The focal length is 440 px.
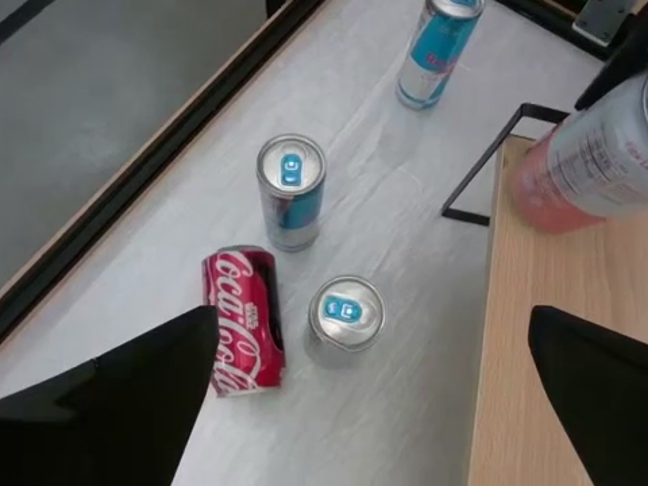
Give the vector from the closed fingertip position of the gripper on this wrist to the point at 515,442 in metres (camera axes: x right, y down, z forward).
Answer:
(0.103, 0.099, 0.149)

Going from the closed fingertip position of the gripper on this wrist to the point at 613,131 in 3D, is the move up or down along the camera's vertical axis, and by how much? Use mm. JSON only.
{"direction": "up", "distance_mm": 72}

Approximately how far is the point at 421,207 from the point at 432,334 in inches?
5.30

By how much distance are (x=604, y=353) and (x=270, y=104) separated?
46.7cm

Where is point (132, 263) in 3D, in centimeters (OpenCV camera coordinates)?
(-18.6, 2.0, 42.7)

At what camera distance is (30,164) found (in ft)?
4.493

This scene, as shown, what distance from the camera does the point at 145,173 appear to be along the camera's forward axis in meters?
0.447

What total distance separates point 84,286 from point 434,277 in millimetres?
342

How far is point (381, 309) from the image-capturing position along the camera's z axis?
29.4 centimetres

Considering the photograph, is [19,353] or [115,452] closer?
[115,452]

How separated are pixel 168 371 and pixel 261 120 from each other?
1.442 feet

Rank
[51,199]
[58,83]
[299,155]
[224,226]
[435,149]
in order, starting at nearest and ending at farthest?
[299,155]
[224,226]
[435,149]
[51,199]
[58,83]

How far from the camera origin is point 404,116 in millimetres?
504

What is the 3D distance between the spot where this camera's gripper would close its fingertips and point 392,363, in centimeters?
32.3

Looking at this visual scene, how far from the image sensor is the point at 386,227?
458 millimetres

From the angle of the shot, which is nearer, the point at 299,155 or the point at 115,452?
the point at 115,452

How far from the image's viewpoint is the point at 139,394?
7.3cm

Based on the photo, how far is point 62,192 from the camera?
4.408 ft

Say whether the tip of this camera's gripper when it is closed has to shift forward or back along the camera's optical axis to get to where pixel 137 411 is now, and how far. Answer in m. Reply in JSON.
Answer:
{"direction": "back", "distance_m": 0.037}

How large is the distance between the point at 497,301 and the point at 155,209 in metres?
0.335

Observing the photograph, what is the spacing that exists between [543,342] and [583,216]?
0.199 metres

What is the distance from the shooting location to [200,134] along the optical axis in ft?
1.569

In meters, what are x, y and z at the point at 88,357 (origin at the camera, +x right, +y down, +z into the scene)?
(-0.214, 0.104, 0.396)

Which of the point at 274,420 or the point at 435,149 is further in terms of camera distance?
the point at 435,149

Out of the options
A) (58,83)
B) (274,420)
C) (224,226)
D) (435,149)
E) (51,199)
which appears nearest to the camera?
(274,420)

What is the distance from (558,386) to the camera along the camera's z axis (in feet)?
0.302

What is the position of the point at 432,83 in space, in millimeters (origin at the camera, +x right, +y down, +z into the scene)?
(116, -170, 463)
